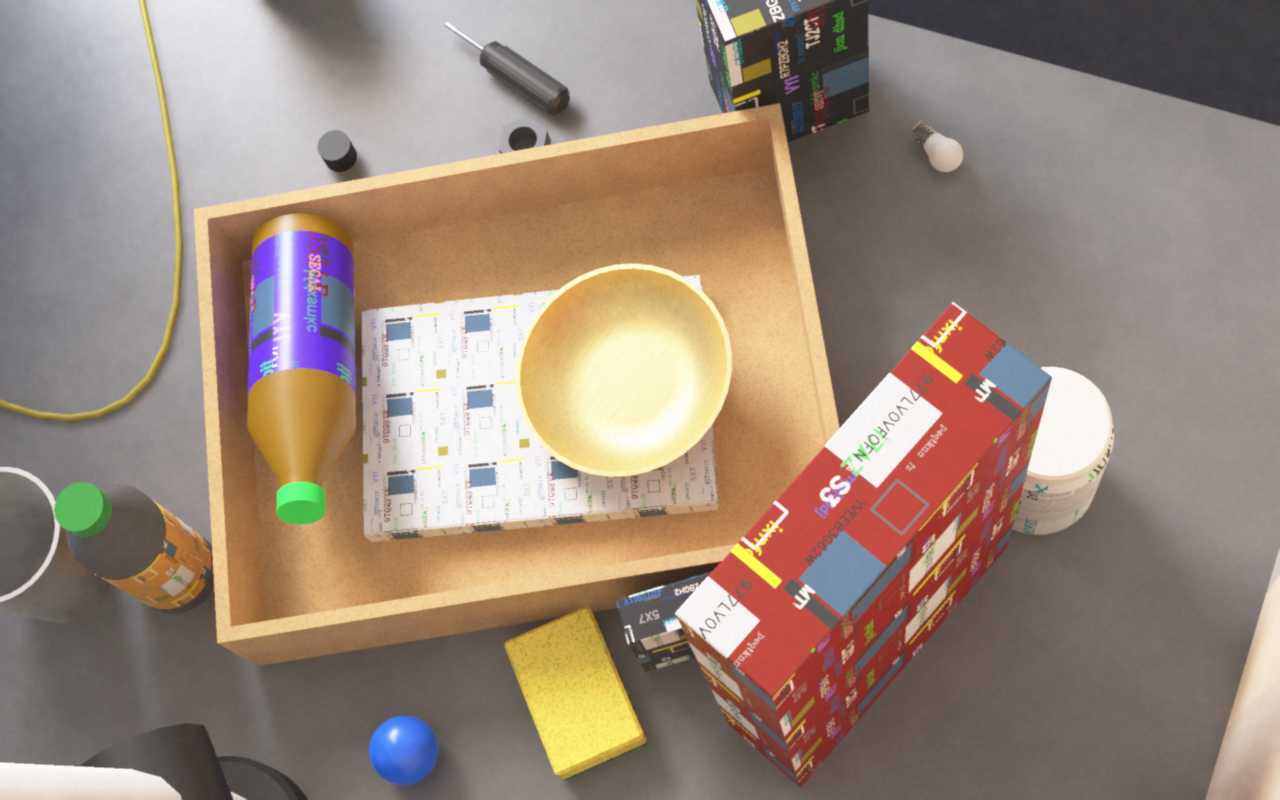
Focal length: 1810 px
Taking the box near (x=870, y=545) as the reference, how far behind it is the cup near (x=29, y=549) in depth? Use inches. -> 15.2 inches
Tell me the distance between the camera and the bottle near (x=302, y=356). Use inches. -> 45.4 inches
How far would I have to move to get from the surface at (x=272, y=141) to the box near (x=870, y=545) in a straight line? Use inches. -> 26.0 inches
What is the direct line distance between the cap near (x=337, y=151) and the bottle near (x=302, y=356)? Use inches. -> 7.9 inches
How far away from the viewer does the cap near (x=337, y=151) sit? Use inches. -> 50.6 inches
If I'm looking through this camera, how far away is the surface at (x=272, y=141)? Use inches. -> 51.9 inches
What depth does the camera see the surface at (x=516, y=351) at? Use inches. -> 47.9 inches
